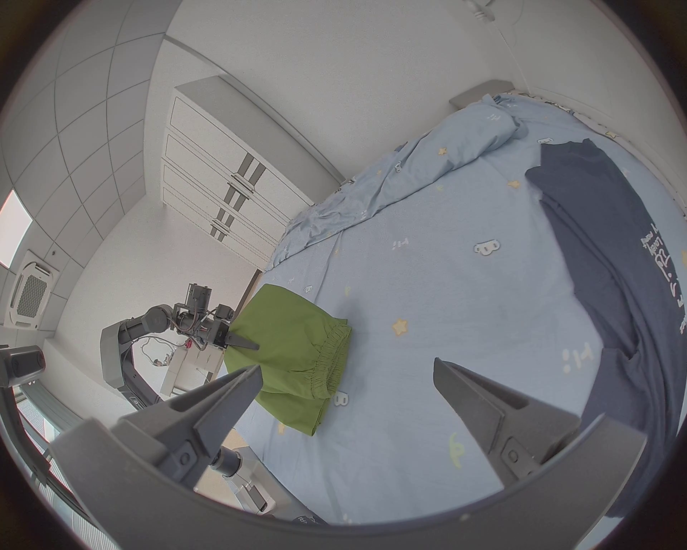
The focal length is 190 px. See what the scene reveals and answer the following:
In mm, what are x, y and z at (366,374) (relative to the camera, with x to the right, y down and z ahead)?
(50, 199, 348)

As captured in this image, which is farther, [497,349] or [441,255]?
[441,255]

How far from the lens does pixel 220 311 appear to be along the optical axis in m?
0.35

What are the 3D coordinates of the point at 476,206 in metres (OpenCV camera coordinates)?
(0.323, -0.165, 0.370)

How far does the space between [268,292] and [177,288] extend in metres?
3.34

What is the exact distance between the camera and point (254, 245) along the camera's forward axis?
6.963ft

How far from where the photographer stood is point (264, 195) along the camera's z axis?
1.45m

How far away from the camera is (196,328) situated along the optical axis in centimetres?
32.1

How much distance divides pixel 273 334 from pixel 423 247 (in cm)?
39.9

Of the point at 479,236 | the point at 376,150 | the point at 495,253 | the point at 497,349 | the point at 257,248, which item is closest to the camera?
the point at 497,349

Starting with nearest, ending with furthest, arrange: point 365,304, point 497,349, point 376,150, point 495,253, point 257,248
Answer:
point 497,349 → point 495,253 → point 365,304 → point 376,150 → point 257,248

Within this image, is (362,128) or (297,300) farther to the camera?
(362,128)

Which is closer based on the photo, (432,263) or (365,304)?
(432,263)

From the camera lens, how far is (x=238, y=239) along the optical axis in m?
2.08

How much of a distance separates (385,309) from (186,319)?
0.45 metres

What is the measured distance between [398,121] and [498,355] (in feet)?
5.30

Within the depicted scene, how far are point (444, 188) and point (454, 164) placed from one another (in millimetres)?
103

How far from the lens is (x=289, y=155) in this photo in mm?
1344

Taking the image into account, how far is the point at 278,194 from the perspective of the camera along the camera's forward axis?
1414 millimetres

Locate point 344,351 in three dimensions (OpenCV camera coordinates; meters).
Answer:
(0.005, 0.168, 0.398)

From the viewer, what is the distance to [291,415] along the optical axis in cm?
31.8

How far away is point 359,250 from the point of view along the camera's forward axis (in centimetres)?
62.6

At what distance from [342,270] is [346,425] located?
17.74 inches
